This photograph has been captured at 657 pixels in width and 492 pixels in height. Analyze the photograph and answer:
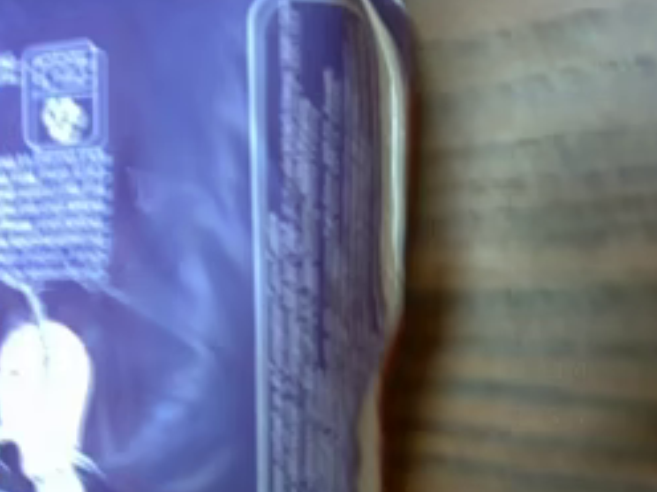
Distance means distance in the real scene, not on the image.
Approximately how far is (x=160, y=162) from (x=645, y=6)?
72mm

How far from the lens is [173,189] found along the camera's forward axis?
0.10 metres

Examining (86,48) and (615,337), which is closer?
(86,48)

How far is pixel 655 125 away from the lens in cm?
13.0

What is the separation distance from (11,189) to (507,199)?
0.07 meters

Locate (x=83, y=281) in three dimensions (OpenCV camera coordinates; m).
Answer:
(-0.030, 0.004, 0.102)

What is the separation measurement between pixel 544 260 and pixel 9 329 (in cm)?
7.7

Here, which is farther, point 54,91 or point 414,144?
point 414,144

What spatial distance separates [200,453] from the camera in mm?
97

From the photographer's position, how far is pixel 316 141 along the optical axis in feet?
0.32

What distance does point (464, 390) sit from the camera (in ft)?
0.45

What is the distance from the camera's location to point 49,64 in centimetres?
10.3

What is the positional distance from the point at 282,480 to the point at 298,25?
51 millimetres

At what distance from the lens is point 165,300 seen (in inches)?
3.89

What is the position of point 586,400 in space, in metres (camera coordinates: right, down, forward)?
(0.037, 0.023, 0.132)

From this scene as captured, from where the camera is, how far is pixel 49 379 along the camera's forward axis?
103mm

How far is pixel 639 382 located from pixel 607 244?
0.02 m

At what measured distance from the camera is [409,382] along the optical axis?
0.458ft

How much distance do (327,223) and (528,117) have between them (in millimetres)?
48

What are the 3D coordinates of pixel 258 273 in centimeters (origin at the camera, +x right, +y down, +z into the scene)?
(-0.8, 0.3, 9.7)

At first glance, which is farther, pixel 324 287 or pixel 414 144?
pixel 414 144
